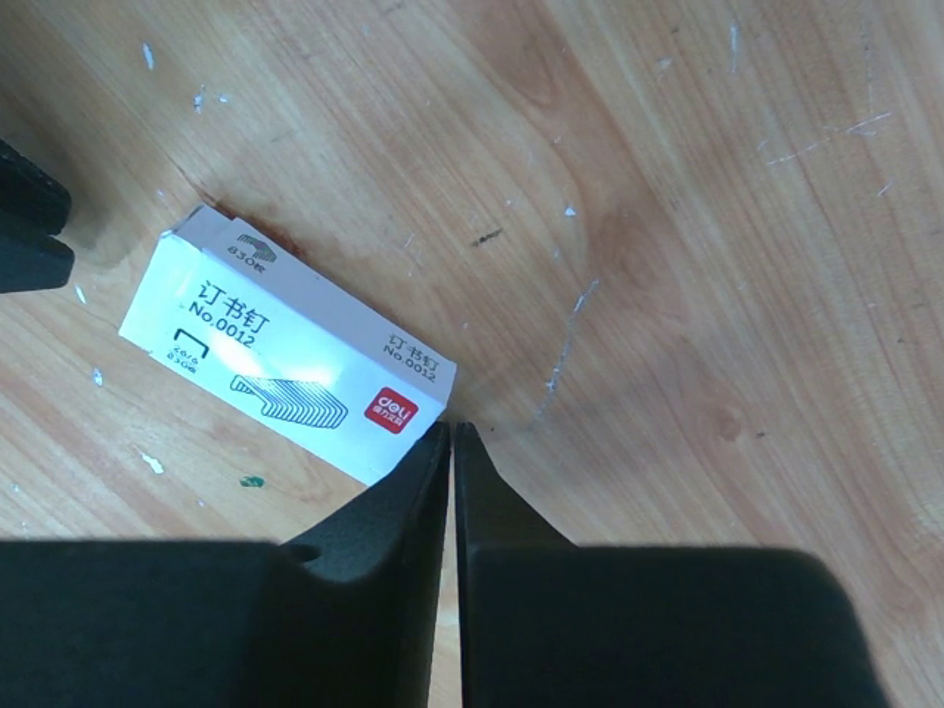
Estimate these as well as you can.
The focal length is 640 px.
the small white box length = 60 mm
the small white box z-depth = 120 mm
the small white box span across = 31 mm
